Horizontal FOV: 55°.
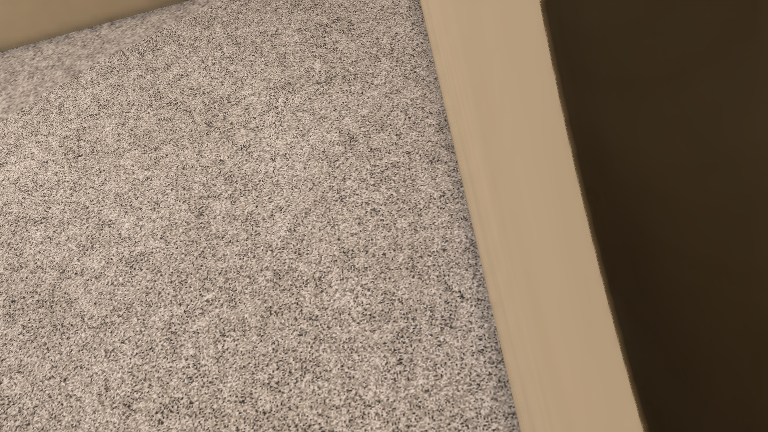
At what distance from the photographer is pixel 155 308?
164.9cm

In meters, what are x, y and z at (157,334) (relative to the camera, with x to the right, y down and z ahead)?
(-0.494, 0.258, 1.601)

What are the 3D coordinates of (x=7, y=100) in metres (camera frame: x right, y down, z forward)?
(-1.203, -0.369, 2.346)

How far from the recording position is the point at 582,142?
71.4 cm

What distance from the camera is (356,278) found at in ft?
5.152

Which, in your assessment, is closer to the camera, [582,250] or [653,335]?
[582,250]

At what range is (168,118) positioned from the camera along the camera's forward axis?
6.844 ft

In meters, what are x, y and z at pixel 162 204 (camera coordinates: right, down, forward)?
(-0.562, -0.029, 1.863)

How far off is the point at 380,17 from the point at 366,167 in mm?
602

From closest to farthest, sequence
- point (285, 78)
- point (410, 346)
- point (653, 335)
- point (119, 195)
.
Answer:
point (653, 335) → point (410, 346) → point (119, 195) → point (285, 78)

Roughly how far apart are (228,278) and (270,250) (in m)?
0.113

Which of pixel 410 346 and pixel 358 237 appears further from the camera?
pixel 358 237

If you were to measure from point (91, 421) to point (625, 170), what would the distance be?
1.303 meters

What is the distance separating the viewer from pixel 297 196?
1.768 metres

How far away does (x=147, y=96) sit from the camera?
7.148 feet

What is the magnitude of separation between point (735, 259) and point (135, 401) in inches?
54.19

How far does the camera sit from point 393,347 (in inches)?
56.78

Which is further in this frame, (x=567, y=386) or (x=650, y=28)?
(x=650, y=28)

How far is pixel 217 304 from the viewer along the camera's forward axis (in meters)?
1.615

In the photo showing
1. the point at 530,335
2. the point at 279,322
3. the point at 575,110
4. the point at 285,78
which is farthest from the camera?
the point at 285,78

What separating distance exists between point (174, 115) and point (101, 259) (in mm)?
502

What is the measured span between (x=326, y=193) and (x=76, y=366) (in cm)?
67.2

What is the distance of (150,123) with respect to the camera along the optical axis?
209.1 centimetres
